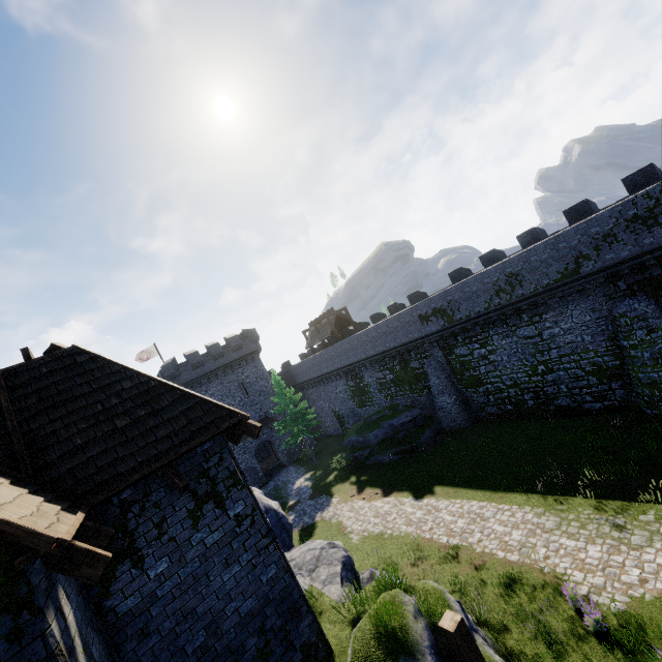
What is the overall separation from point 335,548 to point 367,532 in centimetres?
844

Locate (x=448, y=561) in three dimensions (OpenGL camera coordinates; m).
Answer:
(4.94, -9.67, -13.91)

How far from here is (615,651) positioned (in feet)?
28.0

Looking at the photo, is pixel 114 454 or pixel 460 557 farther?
pixel 460 557

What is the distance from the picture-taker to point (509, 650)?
31.8 ft

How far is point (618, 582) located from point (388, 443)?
17.8 meters

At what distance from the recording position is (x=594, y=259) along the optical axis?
16.8 metres

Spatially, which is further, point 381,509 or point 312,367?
point 312,367

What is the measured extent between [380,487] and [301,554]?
40.6 feet

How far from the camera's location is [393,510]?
1962 centimetres

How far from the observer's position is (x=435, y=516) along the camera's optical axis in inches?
676

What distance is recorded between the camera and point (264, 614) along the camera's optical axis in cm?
668

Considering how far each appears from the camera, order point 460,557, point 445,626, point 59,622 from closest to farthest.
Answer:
point 59,622
point 445,626
point 460,557

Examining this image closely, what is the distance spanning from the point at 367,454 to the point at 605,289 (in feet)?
66.0

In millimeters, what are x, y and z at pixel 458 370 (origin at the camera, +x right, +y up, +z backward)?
(10028, -3126, -25984)

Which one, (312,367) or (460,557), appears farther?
(312,367)

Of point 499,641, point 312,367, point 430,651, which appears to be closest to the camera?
point 430,651

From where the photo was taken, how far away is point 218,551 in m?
6.60

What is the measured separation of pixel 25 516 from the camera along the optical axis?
376cm

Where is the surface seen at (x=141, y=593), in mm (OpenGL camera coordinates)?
(-3344, -4620, -5832)

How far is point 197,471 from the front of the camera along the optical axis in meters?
6.82

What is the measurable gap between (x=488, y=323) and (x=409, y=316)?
6.21 m

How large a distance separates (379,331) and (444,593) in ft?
74.4
